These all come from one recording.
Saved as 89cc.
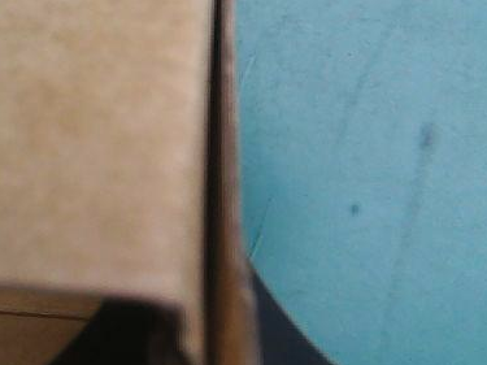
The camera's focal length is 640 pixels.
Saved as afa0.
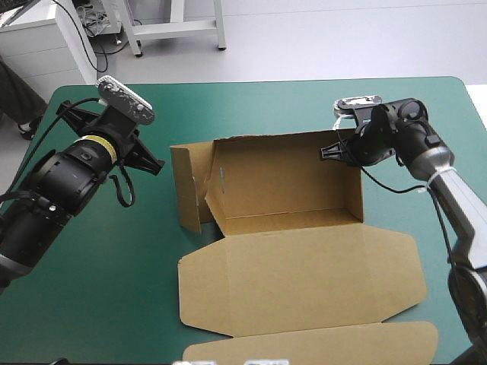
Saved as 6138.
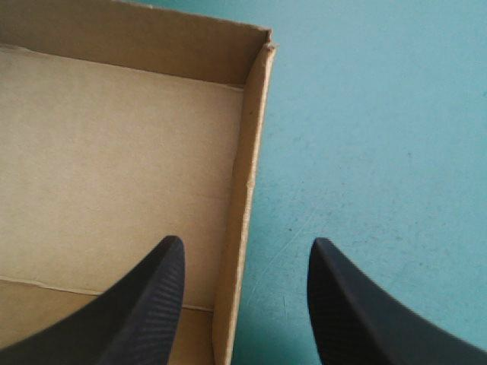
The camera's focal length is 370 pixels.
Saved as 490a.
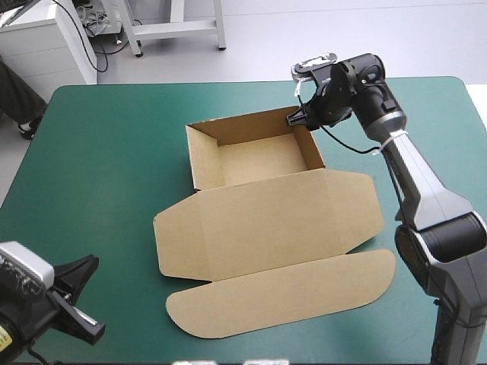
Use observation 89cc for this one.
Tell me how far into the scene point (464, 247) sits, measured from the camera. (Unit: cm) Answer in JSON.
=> {"estimate_cm": 25.2}
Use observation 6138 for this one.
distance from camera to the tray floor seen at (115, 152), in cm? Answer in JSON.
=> {"estimate_cm": 29.3}
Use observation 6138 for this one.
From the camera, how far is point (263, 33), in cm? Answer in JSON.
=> {"estimate_cm": 21.4}
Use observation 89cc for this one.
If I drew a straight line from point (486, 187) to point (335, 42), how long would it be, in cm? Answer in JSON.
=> {"estimate_cm": 7.7}
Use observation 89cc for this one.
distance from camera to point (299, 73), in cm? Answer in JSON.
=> {"estimate_cm": 24.3}
